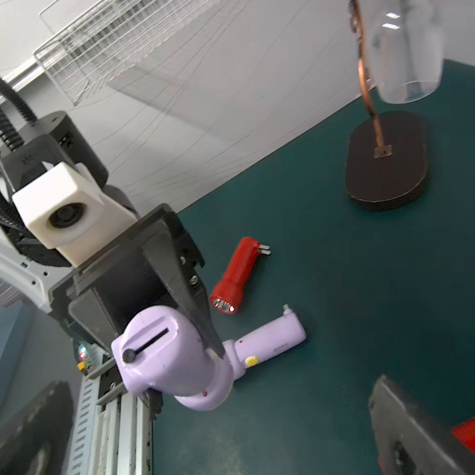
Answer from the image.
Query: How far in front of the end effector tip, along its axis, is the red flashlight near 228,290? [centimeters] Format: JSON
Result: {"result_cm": 33.3}
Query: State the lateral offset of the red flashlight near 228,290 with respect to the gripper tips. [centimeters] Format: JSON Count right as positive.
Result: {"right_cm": 1.9}
